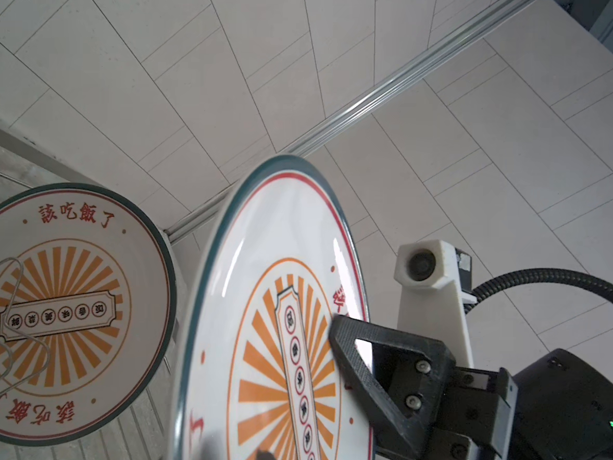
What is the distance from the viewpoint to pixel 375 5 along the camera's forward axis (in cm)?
69.5

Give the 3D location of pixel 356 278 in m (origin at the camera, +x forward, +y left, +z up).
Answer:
(0.231, -0.028, -0.030)

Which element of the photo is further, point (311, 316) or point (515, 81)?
point (515, 81)

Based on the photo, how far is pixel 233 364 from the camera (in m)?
0.10

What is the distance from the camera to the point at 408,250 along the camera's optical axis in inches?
11.40

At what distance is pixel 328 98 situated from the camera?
2.678ft

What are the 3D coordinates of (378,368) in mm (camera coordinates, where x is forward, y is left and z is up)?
(221, -41, -79)

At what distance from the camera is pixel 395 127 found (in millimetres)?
875

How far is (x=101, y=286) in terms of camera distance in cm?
24.0

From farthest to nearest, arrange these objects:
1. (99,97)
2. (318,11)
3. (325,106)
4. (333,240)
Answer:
(325,106)
(318,11)
(99,97)
(333,240)

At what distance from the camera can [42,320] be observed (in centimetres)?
21.4

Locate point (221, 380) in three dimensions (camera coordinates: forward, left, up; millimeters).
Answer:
(93, 24, -40)

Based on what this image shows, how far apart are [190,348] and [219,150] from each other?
2.348 feet

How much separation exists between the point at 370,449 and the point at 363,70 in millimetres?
746

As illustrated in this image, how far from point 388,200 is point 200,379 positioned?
31.07 inches

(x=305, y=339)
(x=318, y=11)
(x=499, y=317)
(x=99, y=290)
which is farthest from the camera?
(x=499, y=317)

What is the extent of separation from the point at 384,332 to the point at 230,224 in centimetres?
15.3

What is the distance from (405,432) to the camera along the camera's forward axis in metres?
0.20

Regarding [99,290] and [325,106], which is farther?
[325,106]

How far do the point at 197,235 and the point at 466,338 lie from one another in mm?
767

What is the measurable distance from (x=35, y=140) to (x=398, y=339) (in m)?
0.58

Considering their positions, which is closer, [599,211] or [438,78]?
[599,211]

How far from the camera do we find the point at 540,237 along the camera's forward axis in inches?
30.81
